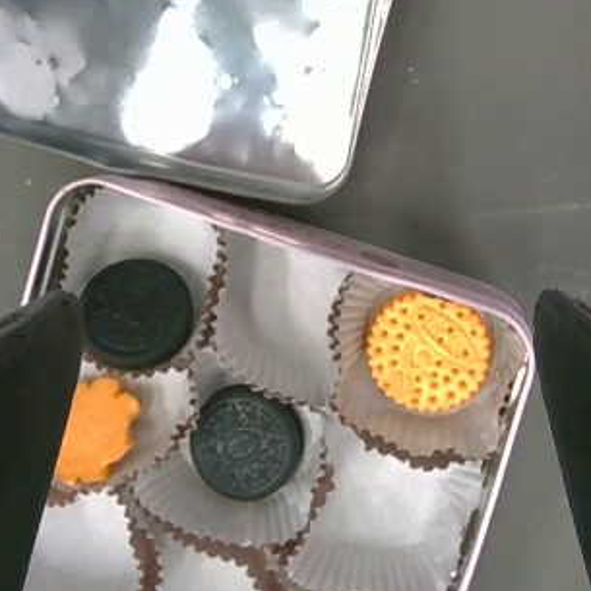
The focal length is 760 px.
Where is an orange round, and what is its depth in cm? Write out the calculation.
Pixel: (431, 343)
Edges: (366, 335), (486, 372)
Size in the image = √((486 − 366)² + (372 − 335)²) = 126 px
Actual size ≈ 4.7 cm
Distance = focal length × actual size ÷ size in the image = 760 × 4.7 ÷ 126 = 28.3 cm
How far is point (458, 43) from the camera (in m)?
0.305
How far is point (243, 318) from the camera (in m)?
0.292
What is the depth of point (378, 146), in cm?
31.2
